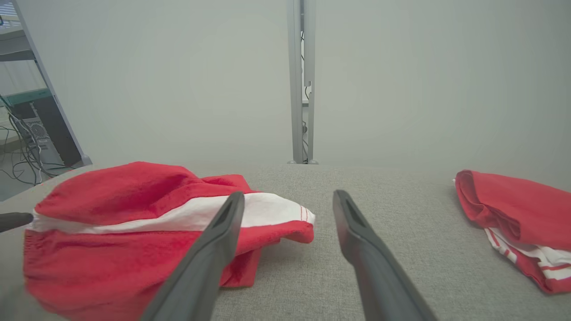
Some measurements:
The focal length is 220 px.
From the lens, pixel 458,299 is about 18.6 centimetres away.
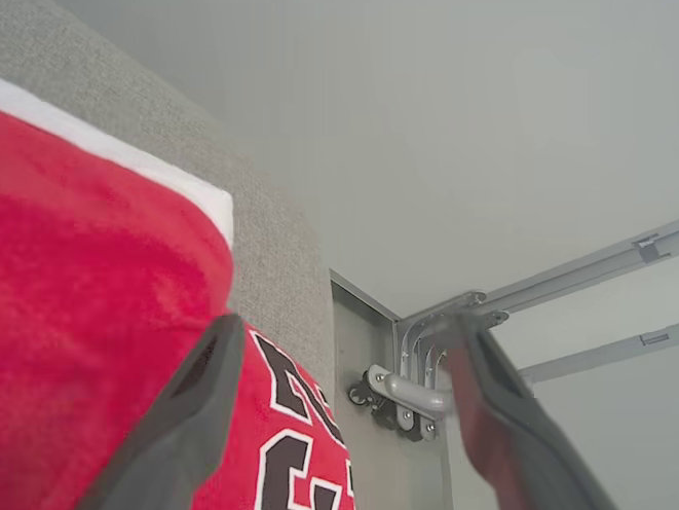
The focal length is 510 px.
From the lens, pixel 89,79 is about 21.4 centimetres away.
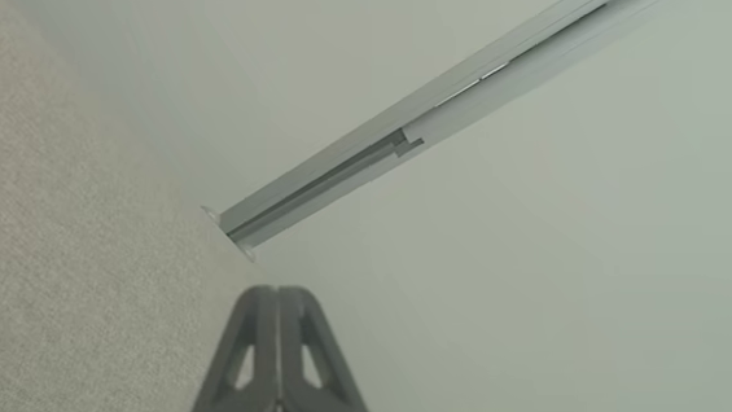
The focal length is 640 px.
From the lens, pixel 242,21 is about 68.3 centimetres away.
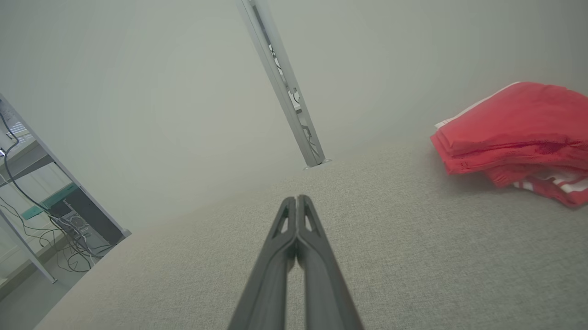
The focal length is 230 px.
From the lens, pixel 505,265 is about 17.2 centimetres away.
